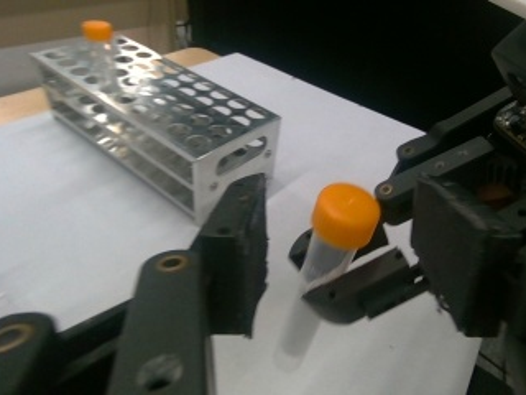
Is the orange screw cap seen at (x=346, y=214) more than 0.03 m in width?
no
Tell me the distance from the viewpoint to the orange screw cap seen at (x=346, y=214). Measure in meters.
roughly 0.110 m
